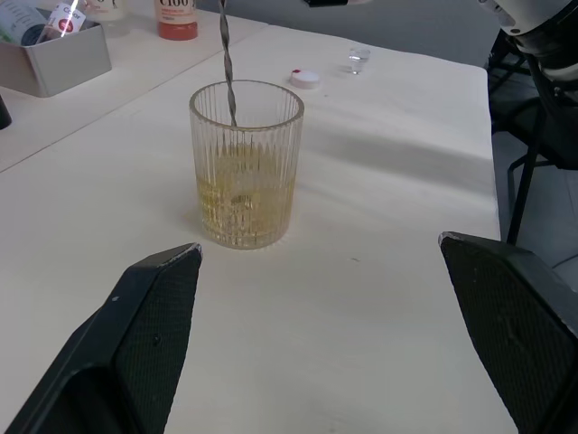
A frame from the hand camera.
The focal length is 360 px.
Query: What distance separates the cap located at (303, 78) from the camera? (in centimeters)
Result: 46.2 cm
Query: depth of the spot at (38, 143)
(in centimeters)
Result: 32.7 cm
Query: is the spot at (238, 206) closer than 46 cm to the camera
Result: yep
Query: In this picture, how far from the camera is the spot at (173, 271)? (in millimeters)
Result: 81 mm
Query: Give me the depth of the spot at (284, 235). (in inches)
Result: 10.5 in
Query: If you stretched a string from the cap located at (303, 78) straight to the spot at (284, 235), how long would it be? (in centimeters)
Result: 27.6 cm
